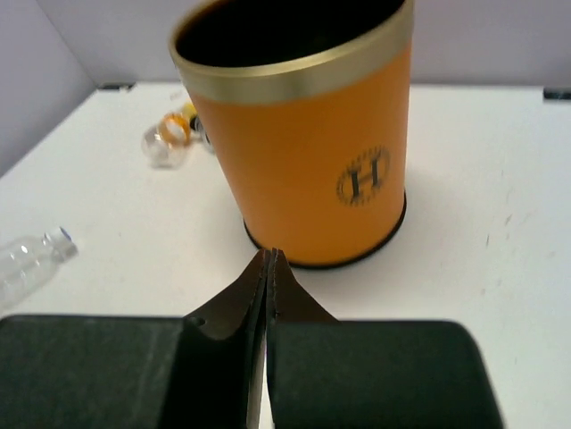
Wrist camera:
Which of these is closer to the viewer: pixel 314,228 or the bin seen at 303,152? Should be the bin seen at 303,152.
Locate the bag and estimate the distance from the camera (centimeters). The camera can't see the bag from here.
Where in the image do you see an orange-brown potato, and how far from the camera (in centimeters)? I can't answer that: there isn't an orange-brown potato in the photo.
